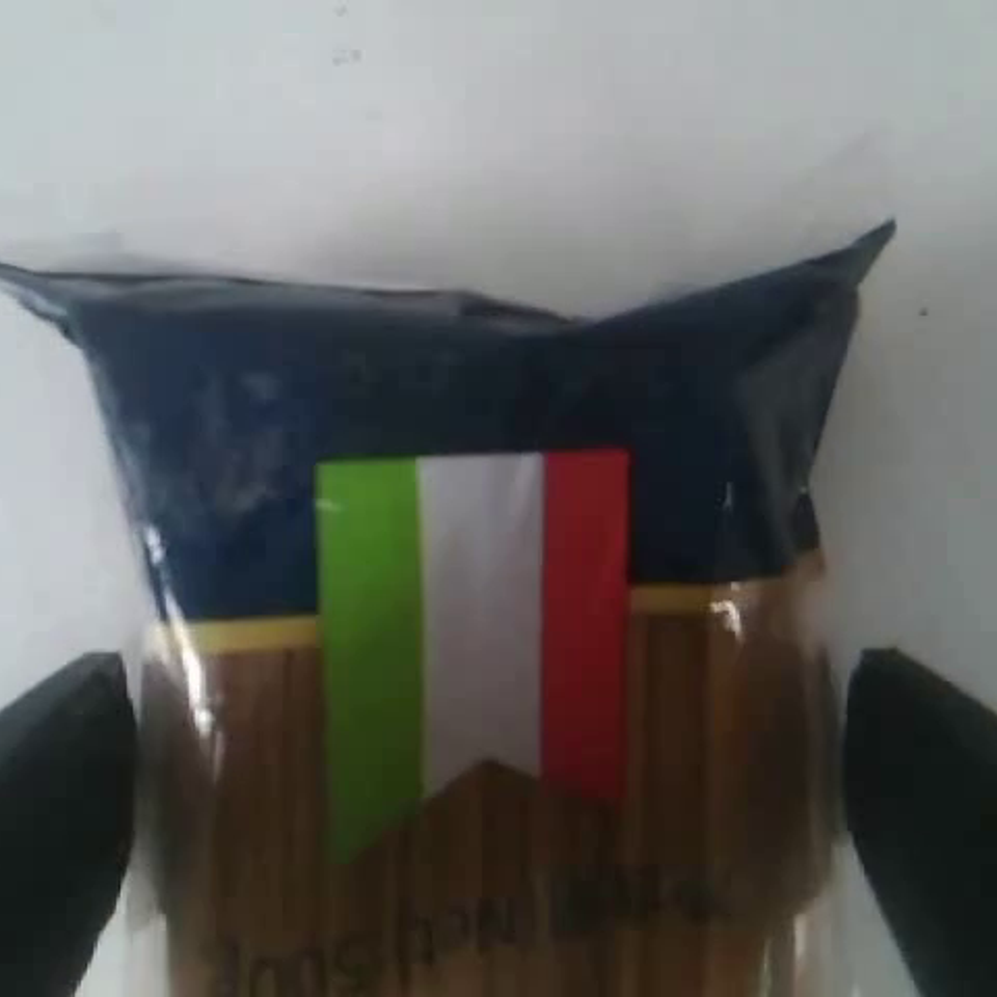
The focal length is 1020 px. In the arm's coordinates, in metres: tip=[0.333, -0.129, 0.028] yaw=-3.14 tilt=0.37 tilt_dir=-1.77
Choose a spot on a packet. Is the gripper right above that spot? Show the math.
Packet: pixel (482, 626)
Spot straight below the gripper: (495, 722)
Error right in the image ~ -0.003 m
Error up in the image ~ 0.016 m
Image right, in the arm's axes = (cos(yaw), sin(yaw)) = (cos(-3.14), sin(-3.14)) = (-1.000, -0.002)
Image up, in the arm's axes = (-sin(yaw), cos(yaw)) = (0.002, -1.000)
Move = error right * image right + error up * image up = -0.003 * (-1.000, -0.002) + 0.016 * (0.002, -1.000) = (0.003, -0.016) m
New position = tip + move = (0.333, -0.129) + (0.003, -0.016) = (0.336, -0.145) m
Length of the move = sqrt(0.003**2 + (-0.016)**2) = 0.016 m
Lined up (within 0.02 m)? 0.016 < 0.02, so yes
